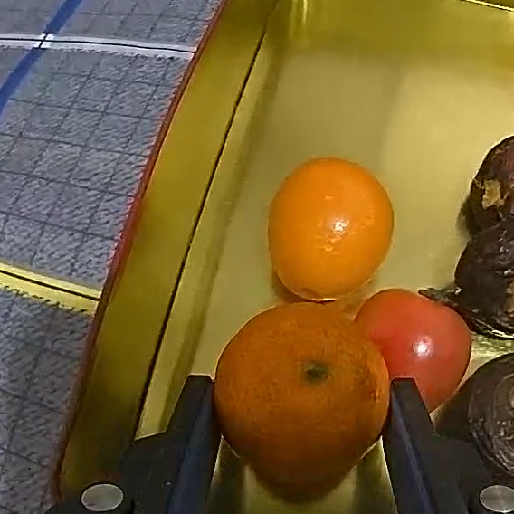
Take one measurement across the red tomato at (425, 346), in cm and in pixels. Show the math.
Actual size ~ 3.0 cm
Edges: (369, 298), (461, 377)
Size in pixels = sqrt((461 - 369)**2 + (377 - 298)**2) = 121 px
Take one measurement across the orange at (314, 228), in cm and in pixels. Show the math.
Actual size ~ 3.3 cm
Edges: (268, 228), (392, 228)
Size in pixels = 392 - 268 = 124 px
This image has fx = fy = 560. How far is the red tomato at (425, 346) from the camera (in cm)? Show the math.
Distance = focal length * actual size / size in pixels = 560 * 3.0 / 121 = 13.9 cm
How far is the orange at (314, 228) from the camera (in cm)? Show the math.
Distance = focal length * actual size / size in pixels = 560 * 3.3 / 124 = 14.9 cm
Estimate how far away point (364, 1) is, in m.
0.225
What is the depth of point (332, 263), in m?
0.141
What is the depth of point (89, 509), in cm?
7.2
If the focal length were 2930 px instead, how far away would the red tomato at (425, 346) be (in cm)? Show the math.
Distance = focal length * actual size / size in pixels = 2930 * 3.0 / 121 = 72.6 cm
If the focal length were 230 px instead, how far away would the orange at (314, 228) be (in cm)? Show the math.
Distance = focal length * actual size / size in pixels = 230 * 3.3 / 124 = 6.1 cm
